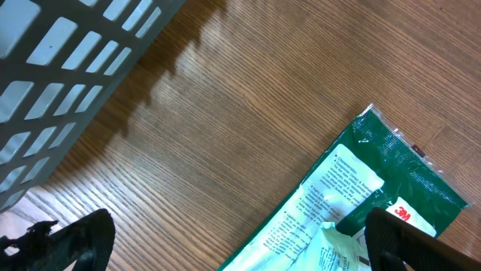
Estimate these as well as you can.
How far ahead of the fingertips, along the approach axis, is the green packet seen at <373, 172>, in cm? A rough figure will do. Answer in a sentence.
To be level with the green packet seen at <373, 172>, the gripper must still advance 11 centimeters.
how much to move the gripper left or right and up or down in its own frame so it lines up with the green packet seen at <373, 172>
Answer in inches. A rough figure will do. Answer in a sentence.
Aligning the claw with the green packet seen at <373, 172> in the gripper frame takes 5 inches right and 2 inches down.
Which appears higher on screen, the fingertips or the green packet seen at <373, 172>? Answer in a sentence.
The green packet seen at <373, 172> is higher in the image.
